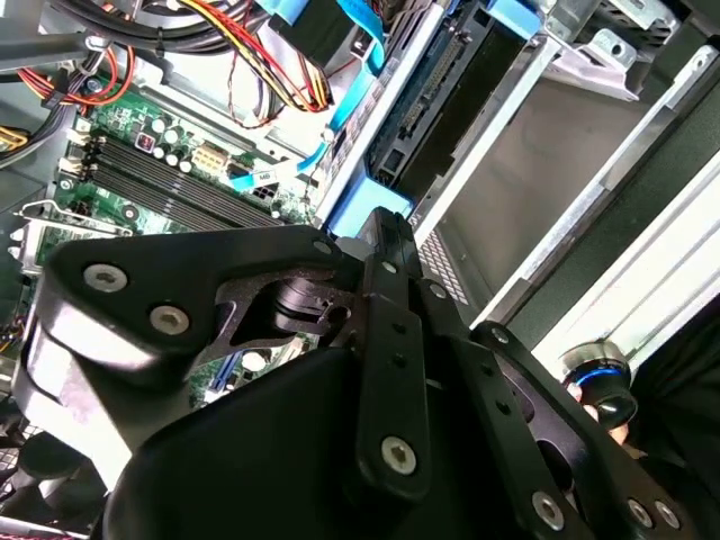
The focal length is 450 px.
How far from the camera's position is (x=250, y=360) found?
376 mm

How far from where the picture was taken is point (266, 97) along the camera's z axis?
0.27m

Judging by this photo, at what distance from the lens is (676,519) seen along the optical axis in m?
0.08

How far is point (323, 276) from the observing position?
110 millimetres

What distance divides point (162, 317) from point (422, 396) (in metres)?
0.05

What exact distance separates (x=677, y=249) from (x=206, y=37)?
0.39 metres

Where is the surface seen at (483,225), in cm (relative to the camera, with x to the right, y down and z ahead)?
(7.5, -2.5, 26.9)

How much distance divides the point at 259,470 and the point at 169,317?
2.8 cm

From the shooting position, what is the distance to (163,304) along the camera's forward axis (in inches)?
2.89

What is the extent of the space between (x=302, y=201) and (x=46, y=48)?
161mm

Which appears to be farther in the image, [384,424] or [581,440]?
[581,440]

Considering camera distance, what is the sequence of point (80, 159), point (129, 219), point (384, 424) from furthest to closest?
point (129, 219) → point (80, 159) → point (384, 424)

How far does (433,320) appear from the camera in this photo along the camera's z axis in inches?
4.48

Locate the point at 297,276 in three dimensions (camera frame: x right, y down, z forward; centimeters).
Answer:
(-1.5, 0.2, 10.6)

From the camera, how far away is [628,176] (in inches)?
6.06

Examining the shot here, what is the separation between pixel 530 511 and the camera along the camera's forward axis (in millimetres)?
65

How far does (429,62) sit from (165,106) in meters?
0.20

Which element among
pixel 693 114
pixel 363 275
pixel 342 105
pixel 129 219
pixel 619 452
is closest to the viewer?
pixel 619 452

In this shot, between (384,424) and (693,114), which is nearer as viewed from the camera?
(384,424)

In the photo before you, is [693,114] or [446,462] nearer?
[446,462]

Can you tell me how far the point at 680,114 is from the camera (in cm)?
14.5

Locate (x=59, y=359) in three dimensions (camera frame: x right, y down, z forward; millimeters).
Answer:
(-47, 14, 69)

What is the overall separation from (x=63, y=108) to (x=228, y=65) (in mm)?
103
